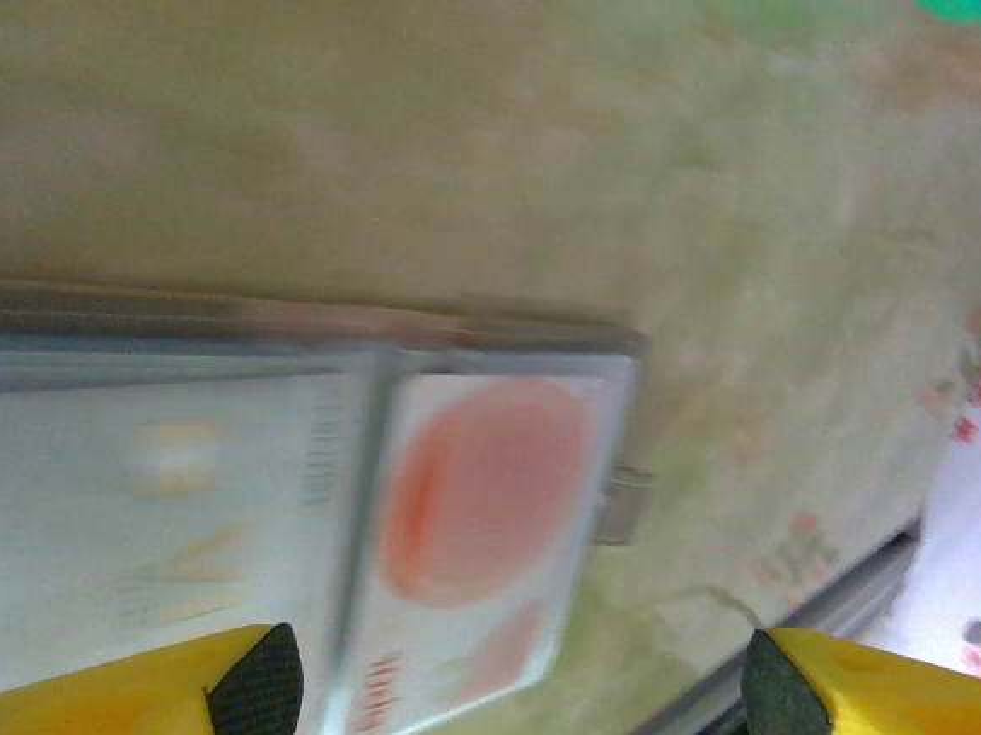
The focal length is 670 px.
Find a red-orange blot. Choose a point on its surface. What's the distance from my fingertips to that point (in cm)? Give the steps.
Where the fingertips would meet: at (523, 618), depth ≈ 9.5 cm
Red-orange blot: at (487, 481), depth ≈ 13.8 cm
Ahead = object depth − fingertip depth = 13.8 − 9.5 = 4.3 cm
Right of the fingertips ≈ -0.7 cm
Down from the fingertips ≈ -1.5 cm
Total distance = √(ahead² + right² + down²) = √(4.3² + (-0.7)² + (-1.5)²) = 4.6 cm
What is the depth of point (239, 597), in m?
0.108
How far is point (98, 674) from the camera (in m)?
0.073
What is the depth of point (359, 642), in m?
0.131
